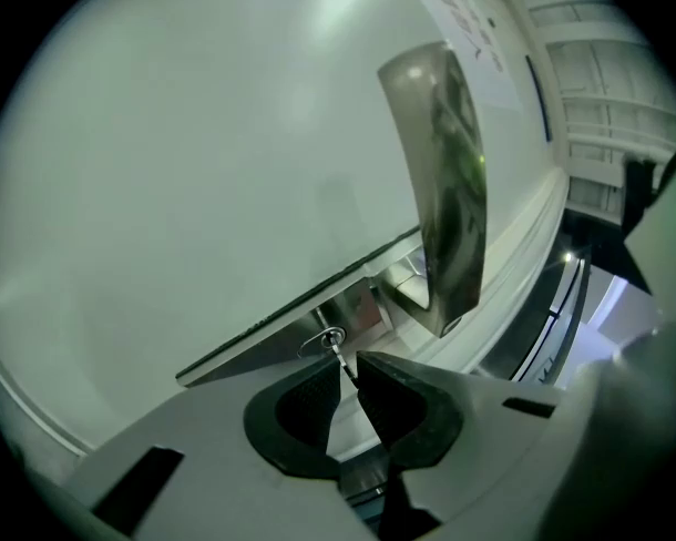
Could you figure out which of point (385, 204) and point (263, 132) is farther away?

point (385, 204)

Depth to the round lock cylinder located at (326, 340), please. Measure in centimetres. A rough figure will do.

11

Range to point (381, 185) (centimetres)? A rough figure will do.

10

is point (376, 211) closer than 20 cm to the camera
Yes or no?

yes

